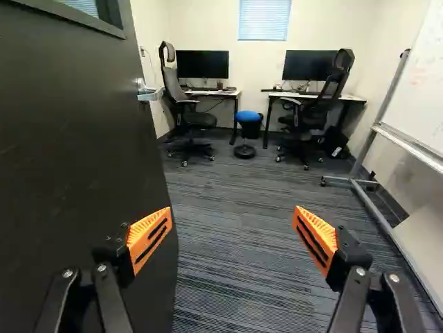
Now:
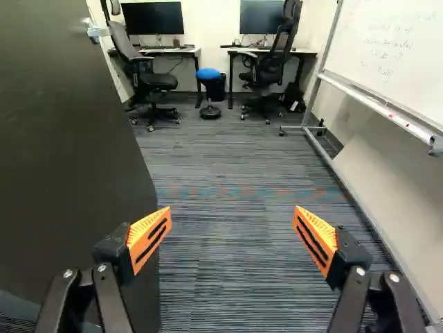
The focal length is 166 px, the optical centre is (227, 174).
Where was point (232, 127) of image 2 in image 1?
[266, 169]
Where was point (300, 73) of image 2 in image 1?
[344, 118]
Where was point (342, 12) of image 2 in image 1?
[408, 67]
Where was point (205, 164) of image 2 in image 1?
[236, 213]
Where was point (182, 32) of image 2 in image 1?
[226, 77]
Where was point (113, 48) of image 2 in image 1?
[163, 88]
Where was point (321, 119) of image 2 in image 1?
[371, 172]
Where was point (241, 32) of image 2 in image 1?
[283, 78]
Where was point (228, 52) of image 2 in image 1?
[269, 96]
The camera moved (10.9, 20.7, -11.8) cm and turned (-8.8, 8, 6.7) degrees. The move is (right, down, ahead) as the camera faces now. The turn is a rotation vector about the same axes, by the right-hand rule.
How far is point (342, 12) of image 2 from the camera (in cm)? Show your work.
In image 1: (408, 67)
Lens distortion: too large to triangulate
Depth by eye ≈ 126.7 cm
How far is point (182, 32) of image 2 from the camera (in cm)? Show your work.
In image 1: (226, 77)
Lens distortion: small
With the camera's turn undone = (226, 77) rotated by (8.8, -8, -6.7) degrees = (187, 39)
Shift in y = 39 − 32 = 7 px, too small to triangulate
Depth by eye ≈ 240.8 cm
